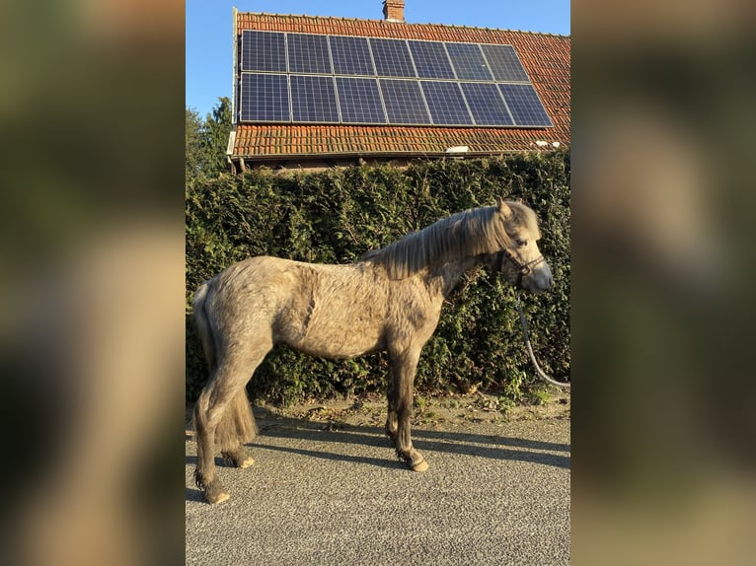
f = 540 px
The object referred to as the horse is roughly 1.68 m long.
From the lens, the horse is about 2.40 m away.
